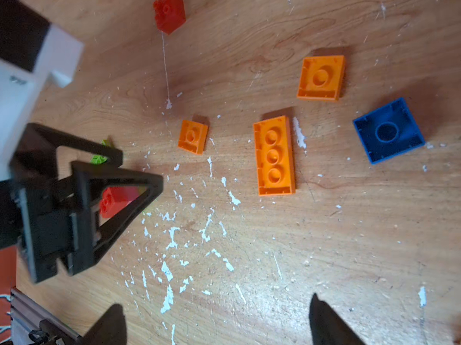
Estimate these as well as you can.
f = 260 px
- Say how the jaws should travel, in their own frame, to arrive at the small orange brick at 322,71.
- 82 millimetres right, then 59 millimetres up, then 158 millimetres forward.
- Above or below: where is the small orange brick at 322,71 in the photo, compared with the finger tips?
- Above.
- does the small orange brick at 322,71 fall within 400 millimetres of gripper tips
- Yes.
